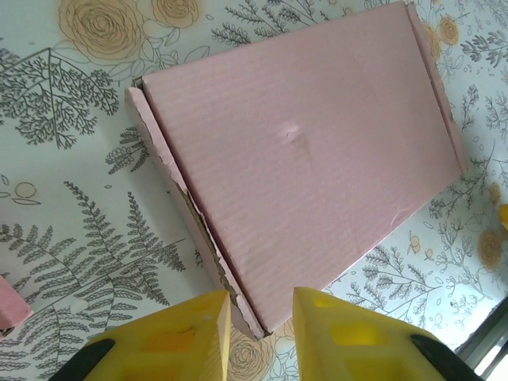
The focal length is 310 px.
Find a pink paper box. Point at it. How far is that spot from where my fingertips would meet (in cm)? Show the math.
Where the fingertips would meet: at (262, 304), depth: about 9.4 cm
Pink paper box: at (297, 144), depth: about 16.4 cm
Forward = object depth - fingertip depth = 16.4 - 9.4 = 7.0 cm
Right of the fingertips: about 2.0 cm
Down from the fingertips: about -5.9 cm
Total distance = sqrt(forward^2 + right^2 + down^2) = sqrt(7.0^2 + 2.0^2 + (-5.9)^2) = 9.4 cm
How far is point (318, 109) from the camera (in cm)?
17.2
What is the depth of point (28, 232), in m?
0.137
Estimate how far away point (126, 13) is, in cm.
16.2
